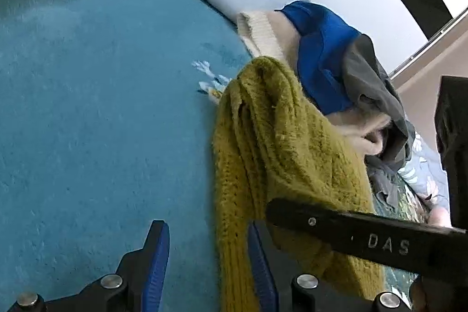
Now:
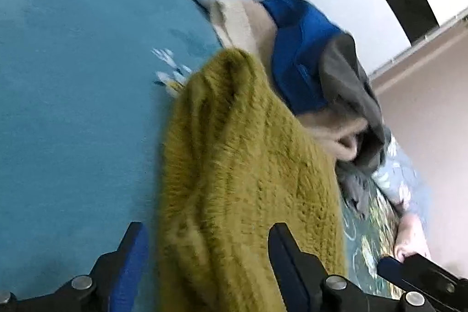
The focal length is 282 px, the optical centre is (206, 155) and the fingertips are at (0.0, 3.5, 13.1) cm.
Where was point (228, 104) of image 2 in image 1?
[264, 107]
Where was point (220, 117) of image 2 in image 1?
[259, 118]
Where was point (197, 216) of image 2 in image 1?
[247, 203]
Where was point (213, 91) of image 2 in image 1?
[250, 96]
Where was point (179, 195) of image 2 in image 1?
[231, 185]
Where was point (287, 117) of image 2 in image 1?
[317, 115]
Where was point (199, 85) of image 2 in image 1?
[237, 91]
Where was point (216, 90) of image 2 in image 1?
[253, 95]
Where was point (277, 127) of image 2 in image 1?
[309, 125]
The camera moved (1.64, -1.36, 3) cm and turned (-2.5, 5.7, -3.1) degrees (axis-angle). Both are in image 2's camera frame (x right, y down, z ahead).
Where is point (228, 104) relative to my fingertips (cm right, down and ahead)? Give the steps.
Same point in image 1: (264, 107)
Lens distortion: too large to triangulate
Depth by eye ≈ 26.0 cm
Right of the camera = (x - centre x) · depth / focal length = (228 - 206) · 26.0 / 282 = 2.0 cm
Down from the camera = (y - centre y) · depth / focal length = (104 - 155) · 26.0 / 282 = -4.7 cm
From the fingertips = (right, down, depth) - fingertips = (2.0, -4.7, 26.0) - (0.0, 3.5, 13.1) = (2.0, -8.2, 12.9) cm
If I closed now, would that point be between the fingertips? no
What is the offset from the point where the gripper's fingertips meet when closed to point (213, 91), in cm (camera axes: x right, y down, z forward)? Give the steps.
Same point in image 1: (250, 96)
Lens distortion: too large to triangulate
Depth by eye ≈ 26.8 cm
Right of the camera = (x - centre x) · depth / focal length = (213 - 206) · 26.8 / 282 = 0.7 cm
Down from the camera = (y - centre y) · depth / focal length = (91 - 155) · 26.8 / 282 = -6.1 cm
From the fingertips = (right, down, depth) - fingertips = (0.7, -6.1, 26.8) - (0.0, 3.5, 13.1) = (0.7, -9.6, 13.7) cm
If I closed now, would that point be between the fingertips? no
